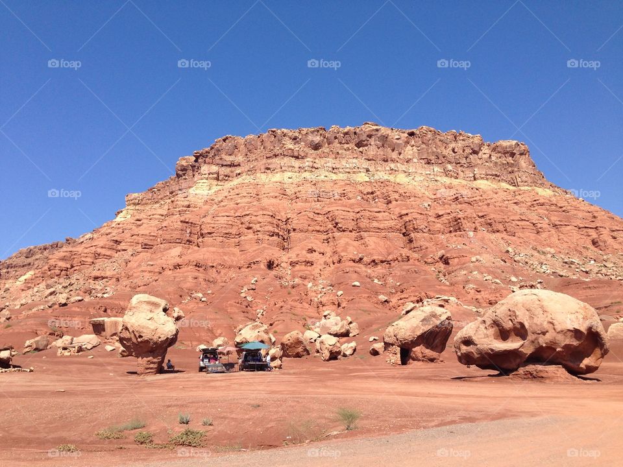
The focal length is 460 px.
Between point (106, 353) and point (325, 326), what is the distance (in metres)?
21.7

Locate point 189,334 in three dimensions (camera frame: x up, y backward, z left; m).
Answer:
(-11.27, -51.19, 13.67)

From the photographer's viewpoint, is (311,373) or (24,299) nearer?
(311,373)

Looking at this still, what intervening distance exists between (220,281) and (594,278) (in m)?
52.8

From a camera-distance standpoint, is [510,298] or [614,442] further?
[510,298]

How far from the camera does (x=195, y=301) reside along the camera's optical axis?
59.3m

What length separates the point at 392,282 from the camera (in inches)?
2516

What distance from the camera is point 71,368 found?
94.5 ft

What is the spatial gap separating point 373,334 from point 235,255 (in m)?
32.3

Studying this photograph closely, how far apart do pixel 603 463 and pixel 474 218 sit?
7353cm

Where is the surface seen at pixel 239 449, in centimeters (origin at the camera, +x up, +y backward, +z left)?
(-494, -1048, 164)

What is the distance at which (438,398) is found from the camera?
50.7 feet

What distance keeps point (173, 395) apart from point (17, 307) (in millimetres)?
64764

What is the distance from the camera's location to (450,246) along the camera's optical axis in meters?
70.2

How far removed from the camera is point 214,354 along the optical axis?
32.8 m

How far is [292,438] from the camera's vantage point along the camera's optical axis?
1115cm

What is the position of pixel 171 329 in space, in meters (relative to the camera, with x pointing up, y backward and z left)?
(-5.57, -26.47, 8.08)

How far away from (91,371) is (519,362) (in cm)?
2445

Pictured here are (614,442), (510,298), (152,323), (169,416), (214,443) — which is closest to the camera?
(614,442)

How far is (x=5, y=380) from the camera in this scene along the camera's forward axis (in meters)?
22.8

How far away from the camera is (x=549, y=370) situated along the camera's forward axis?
59.1 feet

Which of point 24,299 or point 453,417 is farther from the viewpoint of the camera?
point 24,299

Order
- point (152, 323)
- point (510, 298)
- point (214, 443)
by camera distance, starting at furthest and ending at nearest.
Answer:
point (152, 323) → point (510, 298) → point (214, 443)
